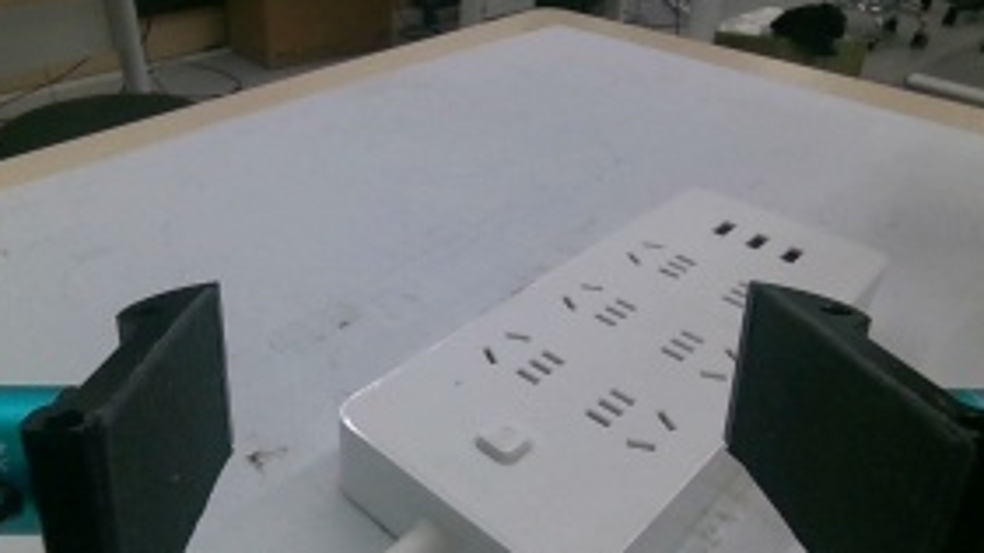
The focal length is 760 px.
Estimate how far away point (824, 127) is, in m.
0.48
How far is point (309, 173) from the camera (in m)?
0.41
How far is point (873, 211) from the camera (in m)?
0.39
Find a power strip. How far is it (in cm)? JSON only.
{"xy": [534, 439], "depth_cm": 20.8}
